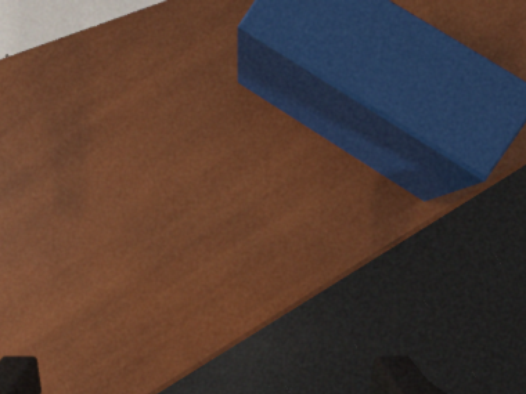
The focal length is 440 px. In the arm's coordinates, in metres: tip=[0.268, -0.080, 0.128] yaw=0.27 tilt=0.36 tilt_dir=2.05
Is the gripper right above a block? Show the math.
Block: pixel (385, 89)
Where the gripper would land: (212, 351)
Gap right in the picture: about 0.045 m
Gap up in the picture: about 0.074 m
Picture right, in the arm's axes = (cos(yaw), sin(yaw)) = (cos(0.27), sin(0.27)) = (0.964, 0.267)
Picture up, in the arm's axes = (-sin(yaw), cos(yaw)) = (-0.267, 0.964)
Move = gap right * picture right + gap up * picture up = 0.045 * (0.964, 0.267) + 0.074 * (-0.267, 0.964) = (0.024, 0.083) m
Target = tip + move = (0.268, -0.080) + (0.024, 0.083) = (0.292, 0.003) m
Length of the move = sqrt(0.024^2 + 0.083^2) = 0.086 m
Lined up (within 0.02 m)? 0.086 >= 0.02, so no
